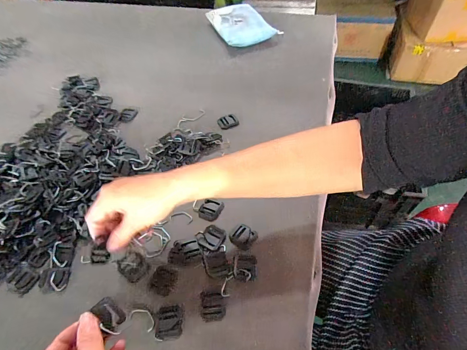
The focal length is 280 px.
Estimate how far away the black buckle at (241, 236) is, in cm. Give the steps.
Edge pixels: (250, 228), (234, 245)
Real span ~ 3.3 cm
Span in pixels = sqrt((250 - 234)**2 + (245 - 228)**2) = 23 px
Depth = focal length * real span / span in pixels = 280 * 3.3 / 23 = 40.2 cm
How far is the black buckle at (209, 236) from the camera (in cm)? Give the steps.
Edge pixels: (196, 237), (226, 237)
Real span ~ 4.2 cm
Span in pixels = 226 - 196 = 30 px
Depth = focal length * real span / span in pixels = 280 * 4.2 / 30 = 39.2 cm
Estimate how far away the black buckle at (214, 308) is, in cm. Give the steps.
Edge pixels: (213, 290), (213, 321)
Real span ~ 3.8 cm
Span in pixels = 321 - 290 = 31 px
Depth = focal length * real span / span in pixels = 280 * 3.8 / 31 = 34.3 cm
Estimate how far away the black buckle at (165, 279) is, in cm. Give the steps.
Edge pixels: (170, 266), (156, 294)
Real span ~ 4.0 cm
Span in pixels = sqrt((170 - 156)**2 + (294 - 266)**2) = 31 px
Depth = focal length * real span / span in pixels = 280 * 4.0 / 31 = 36.1 cm
